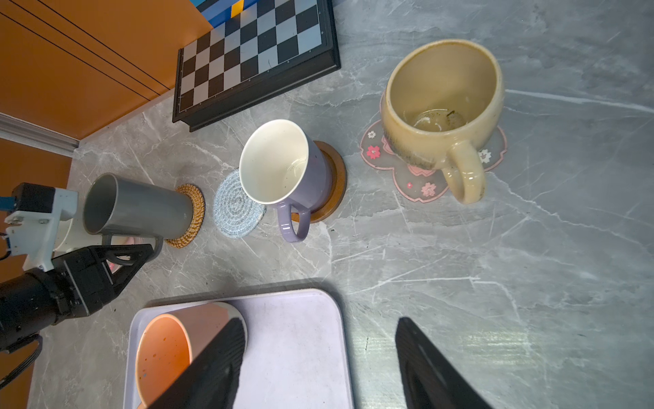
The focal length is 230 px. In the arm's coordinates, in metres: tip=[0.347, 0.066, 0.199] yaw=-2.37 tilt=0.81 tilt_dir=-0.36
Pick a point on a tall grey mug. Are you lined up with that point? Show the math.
Tall grey mug: pixel (138, 209)
Where the gripper would land if lowered straight down: (384, 285)
Offset right in the image ~ -0.314 m
Offset up in the image ~ 0.092 m
Image right, in the arm's axes = (cos(yaw), sin(yaw)) = (cos(-2.37), sin(-2.37)) = (-0.717, -0.697)
Image up, in the arm's axes = (-sin(yaw), cos(yaw)) = (0.697, -0.717)
Move = offset right * image right + offset up * image up = -0.314 * (-0.717, -0.697) + 0.092 * (0.697, -0.717) = (0.289, 0.153) m
New position = tip + move = (0.347, 0.066) + (0.289, 0.153) = (0.636, 0.219) m
Distance to move = sqrt(0.289**2 + 0.153**2) = 0.327 m
Lined up (within 0.02 m)? 0.327 >= 0.02, so no
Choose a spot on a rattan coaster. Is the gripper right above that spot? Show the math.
Rattan coaster: pixel (198, 209)
Where the gripper would land if lowered straight down: (384, 285)
Offset right in the image ~ -0.301 m
Offset up in the image ~ 0.106 m
Image right, in the arm's axes = (cos(yaw), sin(yaw)) = (cos(-2.37), sin(-2.37)) = (-0.717, -0.697)
Image up, in the arm's axes = (-sin(yaw), cos(yaw)) = (0.697, -0.717)
Move = offset right * image right + offset up * image up = -0.301 * (-0.717, -0.697) + 0.106 * (0.697, -0.717) = (0.290, 0.134) m
New position = tip + move = (0.347, 0.066) + (0.290, 0.134) = (0.637, 0.200) m
Distance to move = sqrt(0.290**2 + 0.134**2) = 0.319 m
Lined up (within 0.02 m)? 0.319 >= 0.02, so no
